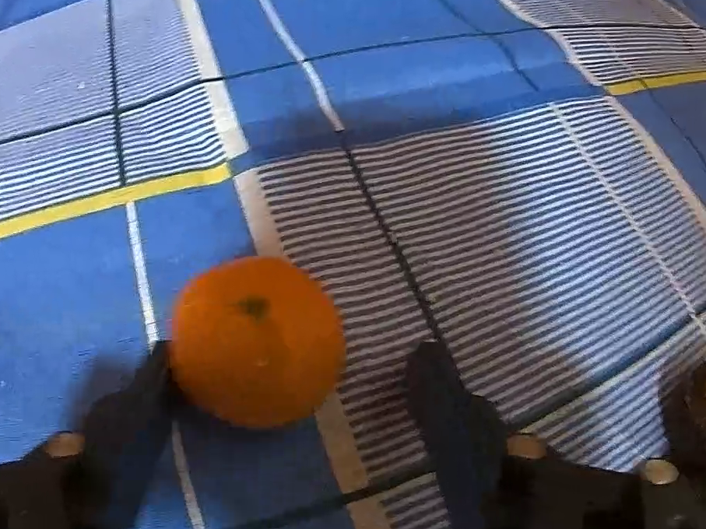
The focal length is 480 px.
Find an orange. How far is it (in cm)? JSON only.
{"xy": [255, 327], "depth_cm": 9.3}
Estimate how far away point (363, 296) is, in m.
0.13
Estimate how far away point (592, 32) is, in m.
0.22
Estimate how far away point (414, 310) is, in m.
0.13
